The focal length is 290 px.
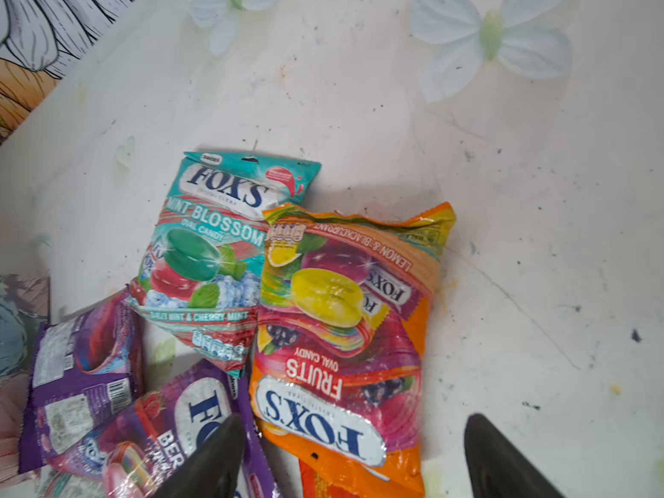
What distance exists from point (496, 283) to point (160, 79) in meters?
0.38

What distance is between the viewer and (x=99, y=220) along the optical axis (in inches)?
13.77

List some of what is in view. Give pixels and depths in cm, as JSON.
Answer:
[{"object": "orange packet", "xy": [342, 351], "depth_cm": 16.2}]

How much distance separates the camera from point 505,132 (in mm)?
169

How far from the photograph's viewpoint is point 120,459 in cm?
20.4

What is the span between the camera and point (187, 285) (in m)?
0.22

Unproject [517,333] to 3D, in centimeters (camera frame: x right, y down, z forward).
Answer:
(10.5, 4.5, 15.1)

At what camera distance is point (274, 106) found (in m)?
0.26

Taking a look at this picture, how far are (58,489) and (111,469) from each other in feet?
0.43

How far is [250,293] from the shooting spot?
0.21 meters

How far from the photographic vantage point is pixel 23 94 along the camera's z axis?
1.498ft

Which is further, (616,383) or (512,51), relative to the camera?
(512,51)

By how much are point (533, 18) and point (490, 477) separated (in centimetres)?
22.6

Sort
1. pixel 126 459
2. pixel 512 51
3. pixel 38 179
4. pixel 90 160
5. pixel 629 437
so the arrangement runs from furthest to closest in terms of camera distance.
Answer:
pixel 38 179 > pixel 90 160 > pixel 126 459 > pixel 512 51 > pixel 629 437

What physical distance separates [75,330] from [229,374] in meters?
0.18

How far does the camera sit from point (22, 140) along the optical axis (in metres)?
0.46

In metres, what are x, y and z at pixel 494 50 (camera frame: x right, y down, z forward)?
(0.102, -0.115, 0.179)

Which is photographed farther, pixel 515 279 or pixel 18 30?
pixel 18 30
